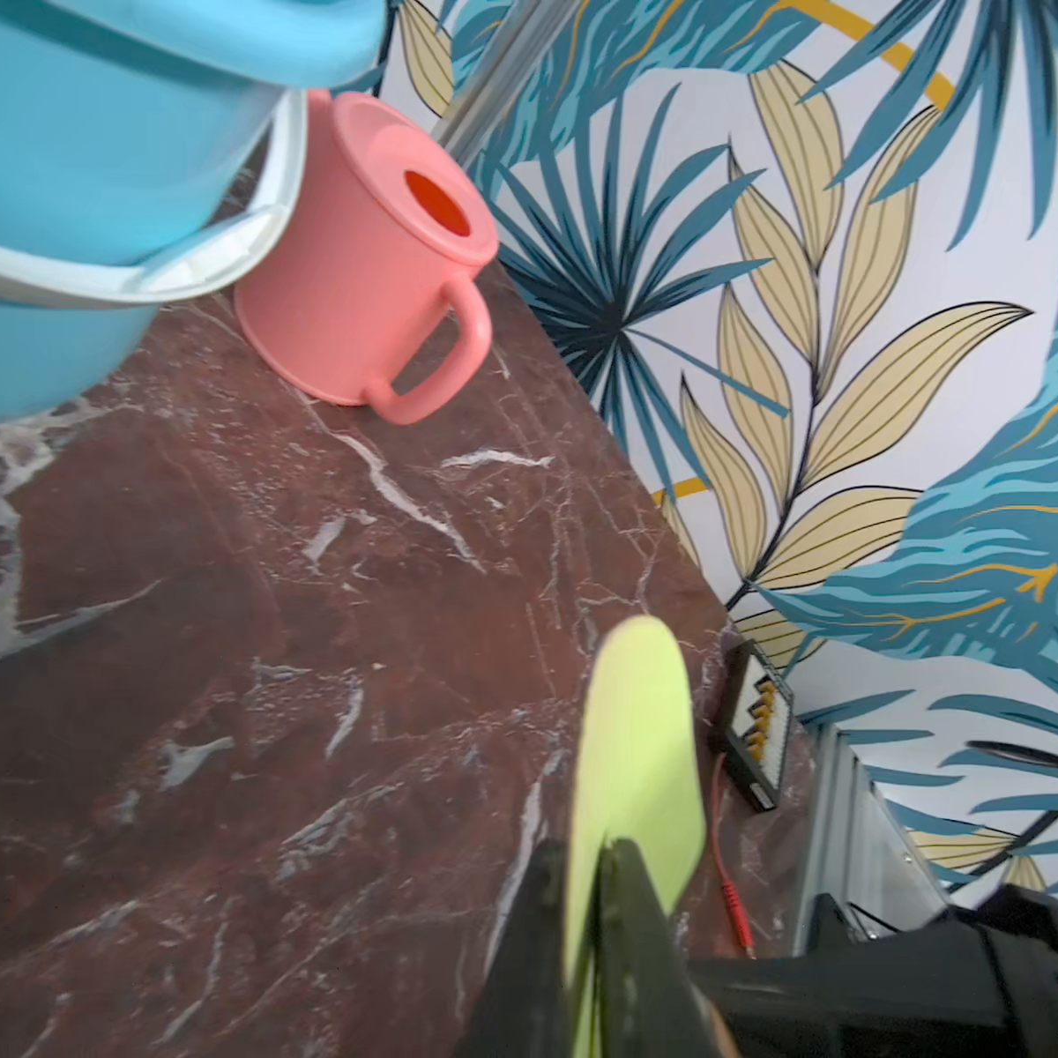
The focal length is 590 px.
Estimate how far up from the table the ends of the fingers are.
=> about 0.171 meters
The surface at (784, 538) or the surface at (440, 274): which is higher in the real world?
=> the surface at (440, 274)
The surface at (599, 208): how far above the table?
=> about 0.096 meters
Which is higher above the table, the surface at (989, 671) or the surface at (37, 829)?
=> the surface at (989, 671)
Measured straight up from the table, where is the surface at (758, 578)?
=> about 0.020 meters
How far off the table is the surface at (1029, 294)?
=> about 0.339 meters
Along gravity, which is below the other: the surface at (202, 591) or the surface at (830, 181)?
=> the surface at (202, 591)
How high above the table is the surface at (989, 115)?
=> about 0.381 meters
